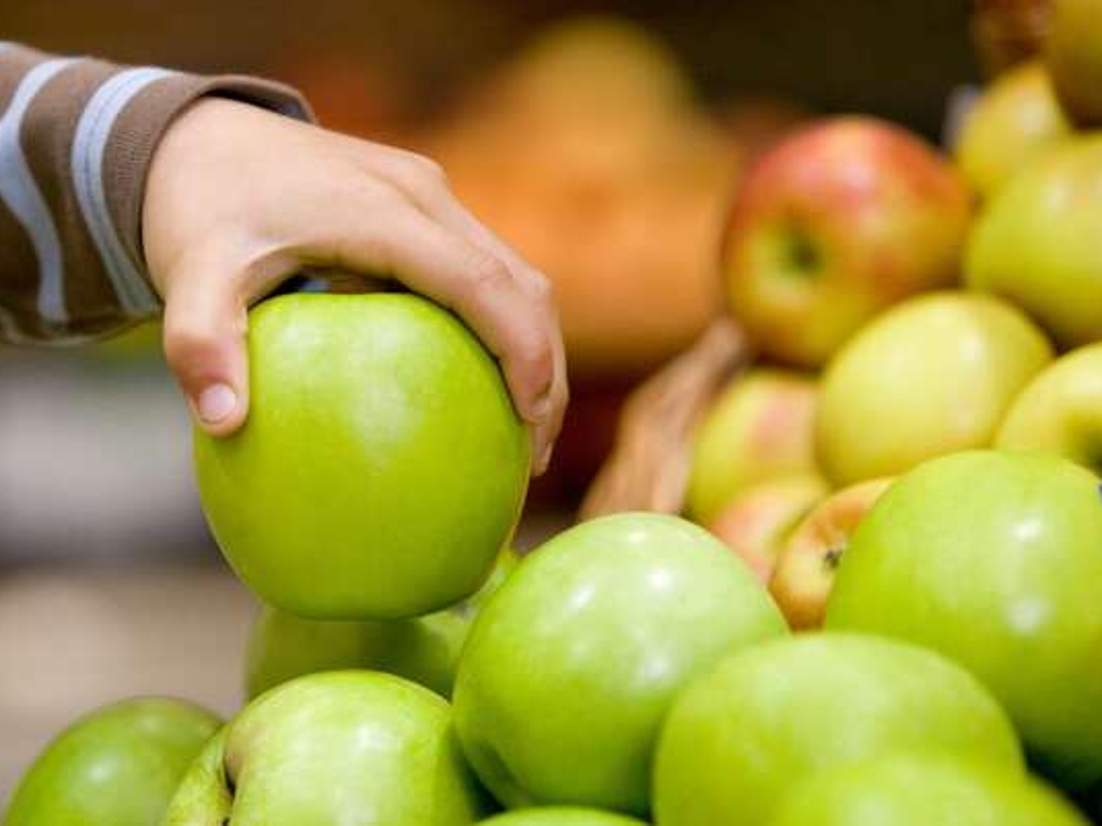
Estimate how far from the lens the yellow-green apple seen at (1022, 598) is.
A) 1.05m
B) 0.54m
B)
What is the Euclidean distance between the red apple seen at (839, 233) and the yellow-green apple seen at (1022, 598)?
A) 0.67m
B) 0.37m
B)
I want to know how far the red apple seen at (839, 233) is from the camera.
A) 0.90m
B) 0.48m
A)
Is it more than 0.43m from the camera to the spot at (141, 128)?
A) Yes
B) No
A)
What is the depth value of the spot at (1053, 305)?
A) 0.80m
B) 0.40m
A)
